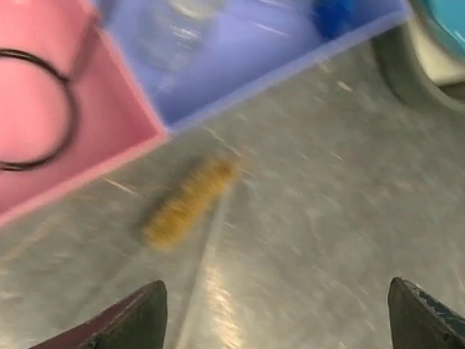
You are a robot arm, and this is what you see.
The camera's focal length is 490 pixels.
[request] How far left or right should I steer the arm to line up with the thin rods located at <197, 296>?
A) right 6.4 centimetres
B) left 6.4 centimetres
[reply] B) left 6.4 centimetres
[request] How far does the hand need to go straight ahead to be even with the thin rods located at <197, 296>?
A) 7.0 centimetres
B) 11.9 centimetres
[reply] B) 11.9 centimetres
